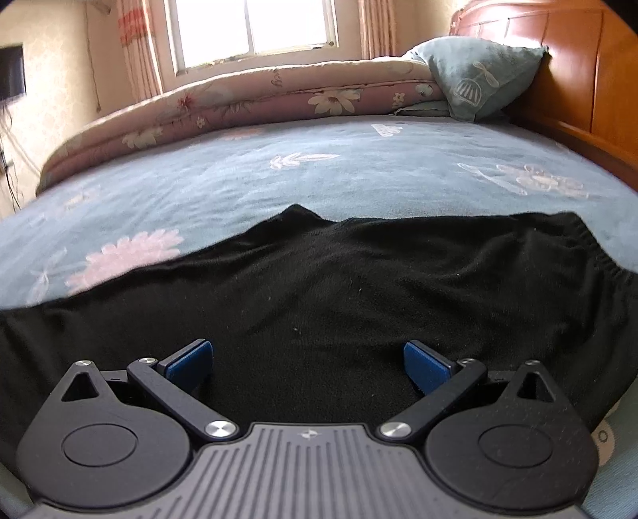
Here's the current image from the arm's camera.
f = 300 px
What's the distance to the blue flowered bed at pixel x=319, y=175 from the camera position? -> 377 millimetres
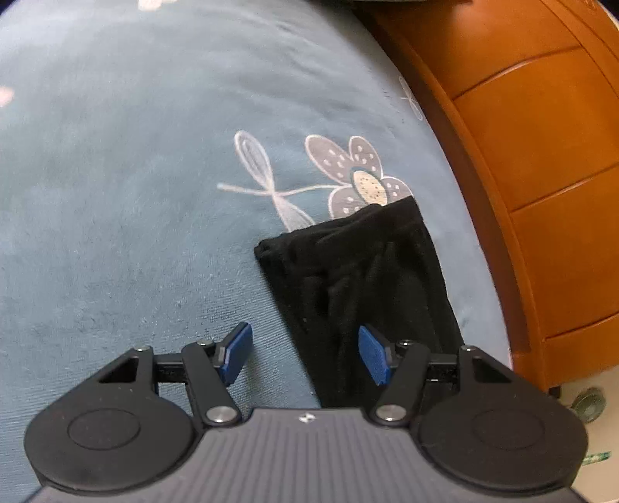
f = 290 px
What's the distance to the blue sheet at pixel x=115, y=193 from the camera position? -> 147 millimetres
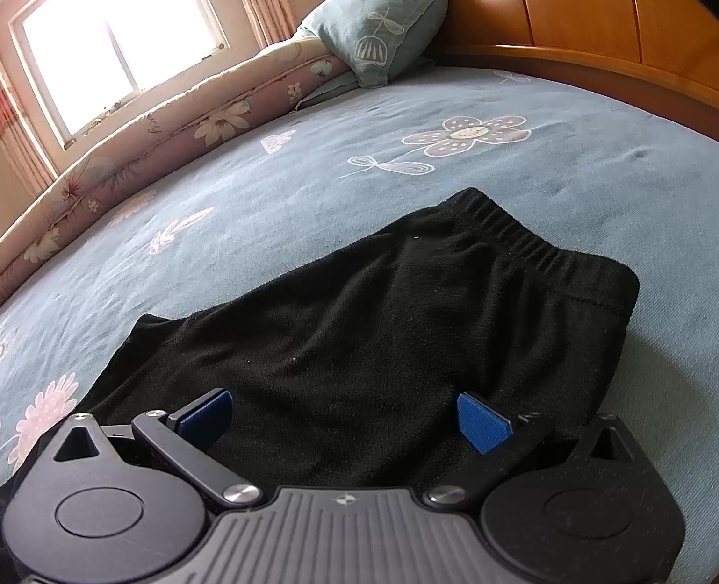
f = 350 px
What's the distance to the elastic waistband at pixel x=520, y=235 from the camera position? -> 180 millimetres
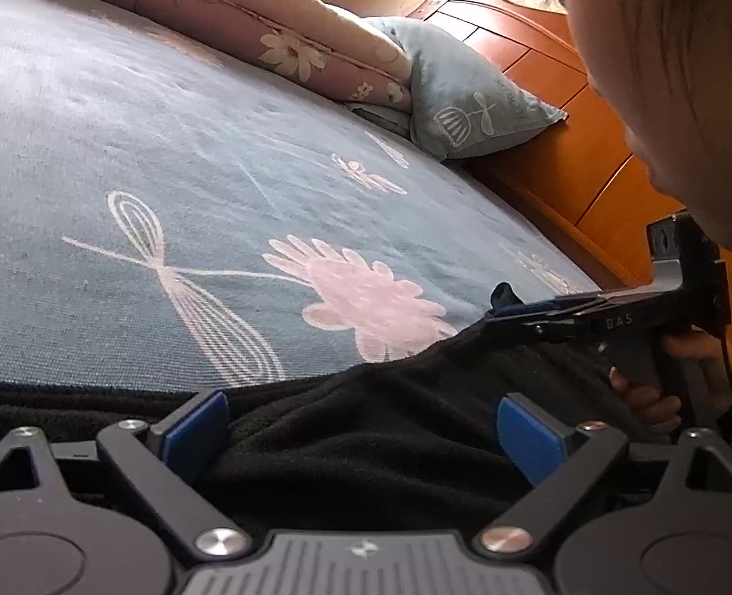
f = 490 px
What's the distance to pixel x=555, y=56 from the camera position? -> 1278 millimetres
